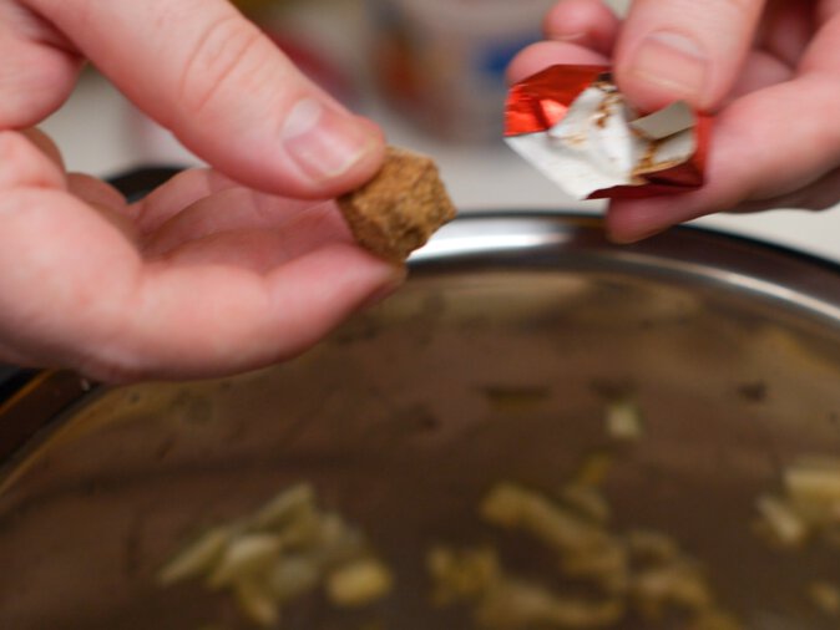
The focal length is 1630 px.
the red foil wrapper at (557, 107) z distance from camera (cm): 29
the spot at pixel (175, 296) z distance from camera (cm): 27
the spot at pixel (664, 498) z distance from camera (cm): 40
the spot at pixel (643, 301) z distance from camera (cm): 36
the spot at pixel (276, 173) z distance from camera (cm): 27
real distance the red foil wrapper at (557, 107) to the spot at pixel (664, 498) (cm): 14
